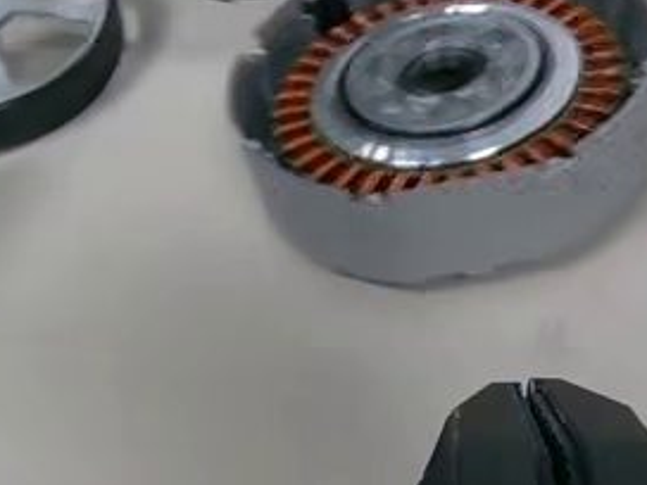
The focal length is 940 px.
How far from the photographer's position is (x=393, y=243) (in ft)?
0.61

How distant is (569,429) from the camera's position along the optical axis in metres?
0.08

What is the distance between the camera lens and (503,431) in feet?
0.26

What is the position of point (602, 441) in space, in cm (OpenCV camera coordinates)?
(2.3, 1.7, 7.6)

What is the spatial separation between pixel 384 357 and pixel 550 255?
0.04 metres

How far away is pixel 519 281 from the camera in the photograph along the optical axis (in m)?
0.19

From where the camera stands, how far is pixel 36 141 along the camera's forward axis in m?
0.27

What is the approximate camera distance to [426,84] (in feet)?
0.67

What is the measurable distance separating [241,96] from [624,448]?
0.490 feet

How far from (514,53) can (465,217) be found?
46mm

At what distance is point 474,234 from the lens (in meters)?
0.18

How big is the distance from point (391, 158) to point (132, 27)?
14.0 cm

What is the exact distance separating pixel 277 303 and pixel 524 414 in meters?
0.13

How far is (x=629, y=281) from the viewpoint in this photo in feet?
0.60

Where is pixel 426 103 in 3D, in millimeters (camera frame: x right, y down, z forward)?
(22, -29, 199)

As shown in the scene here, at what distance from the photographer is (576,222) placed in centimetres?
18.6

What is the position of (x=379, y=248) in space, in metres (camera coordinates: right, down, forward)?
(0.011, 0.002, 0.189)

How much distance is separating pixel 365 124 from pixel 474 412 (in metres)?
0.12
